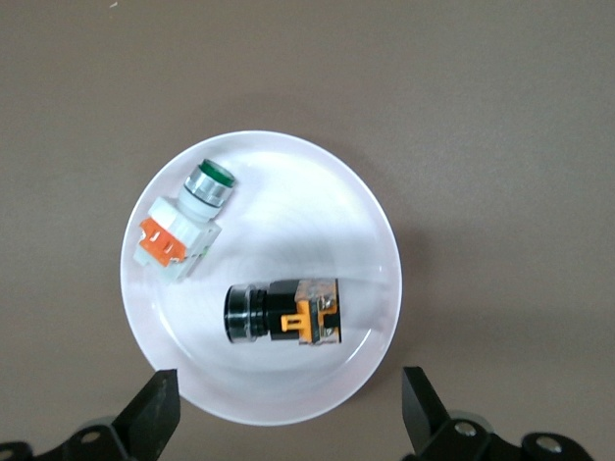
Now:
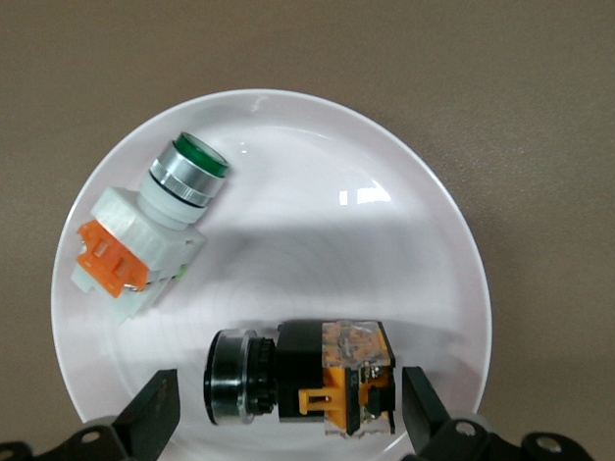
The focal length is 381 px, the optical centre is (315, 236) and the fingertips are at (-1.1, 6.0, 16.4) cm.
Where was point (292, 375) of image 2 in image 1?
[276, 306]
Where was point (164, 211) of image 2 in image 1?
[194, 210]
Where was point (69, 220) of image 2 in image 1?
[131, 218]
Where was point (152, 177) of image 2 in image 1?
[186, 188]
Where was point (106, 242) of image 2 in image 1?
[158, 231]
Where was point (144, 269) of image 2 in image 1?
[183, 247]
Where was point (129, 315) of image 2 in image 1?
[172, 280]
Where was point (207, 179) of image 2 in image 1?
[221, 189]
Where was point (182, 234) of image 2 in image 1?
[206, 225]
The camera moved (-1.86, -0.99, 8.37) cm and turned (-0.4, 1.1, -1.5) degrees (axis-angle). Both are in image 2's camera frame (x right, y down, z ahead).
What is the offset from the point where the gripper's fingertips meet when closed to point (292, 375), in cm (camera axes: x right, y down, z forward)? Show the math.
Match in image 1: (276, 306)
Lens distortion: small
Without the rotation = (276, 306) rotated by (0.4, -1.1, 1.5) degrees = (267, 302)
Shift in y = 302 − 375 = -73 px
Pixels from centre = 302 − 236 = 66 px
Depth = (focal length × move down − pixels from centre × move ahead) / shift = (381 × (-0.99) − 66 × 8.37) / (-73) = (-377.19 − 552.42) / (-73) = -929.61 / (-73) = 12.7 cm
Right of the camera = (x − centre x) × depth / focal length = (292 − 315) × 12.7 / 381 = -0.8 cm
Down from the camera = (y − centre y) × depth / focal length = (375 − 236) × 12.7 / 381 = 4.6 cm
Offset = (right, down, depth) − fingertips = (-0.8, 4.6, 12.7) − (-1.1, 6.0, 16.4) = (0.3, -1.4, -3.7) cm
Between the fingers? maybe
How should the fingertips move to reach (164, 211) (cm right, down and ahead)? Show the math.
Match in image 1: (194, 210)
Lens distortion: small
Without the rotation = (194, 210) rotated by (0.4, -1.1, 1.5) degrees = (187, 204)
Shift in x = 187 − 164 = 23 px
Pixels from centre = 187 − 315 = -128 px
Depth = (focal length × move right − pixels from centre × move ahead) / shift = (381 × (-1.86) − (-128) × 8.37) / 23 = (-708.66 − (-1071.36)) / 23 = 362.7 / 23 = 15.8 cm
Right of the camera = (x − centre x) × depth / focal length = (164 − 315) × 15.8 / 381 = -6.3 cm
Down from the camera = (y − centre y) × depth / focal length = (211 − 236) × 15.8 / 381 = -1.0 cm
Offset = (right, down, depth) − fingertips = (-6.3, -1.0, 15.8) − (-1.1, 6.0, 16.4) = (-5.2, -7.0, -0.6) cm
Between the fingers? no
